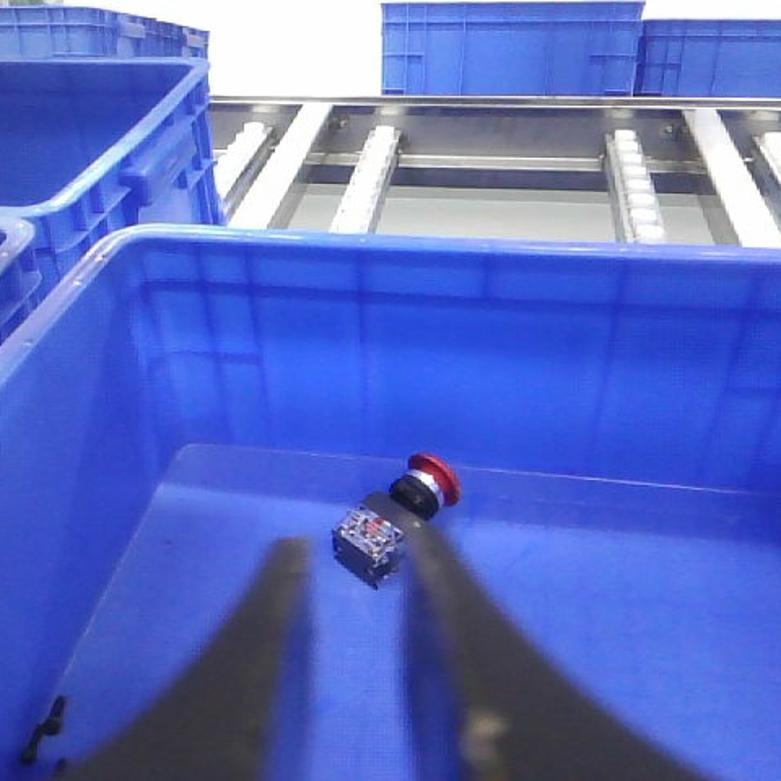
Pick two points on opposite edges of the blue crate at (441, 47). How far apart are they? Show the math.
Real size ≈ 42.0 cm
Edges: (383, 48), (637, 48)
Size in pixels = 637 - 383 = 254 px
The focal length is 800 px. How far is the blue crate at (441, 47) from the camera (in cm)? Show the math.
Depth = focal length · real size / size in pixels = 800 · 42.0 / 254 = 132.3 cm
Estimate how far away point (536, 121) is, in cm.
106.1
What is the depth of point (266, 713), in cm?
7.1
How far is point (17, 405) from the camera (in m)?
0.36
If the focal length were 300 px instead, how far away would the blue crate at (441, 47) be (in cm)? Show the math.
Depth = focal length · real size / size in pixels = 300 · 42.0 / 254 = 49.6 cm
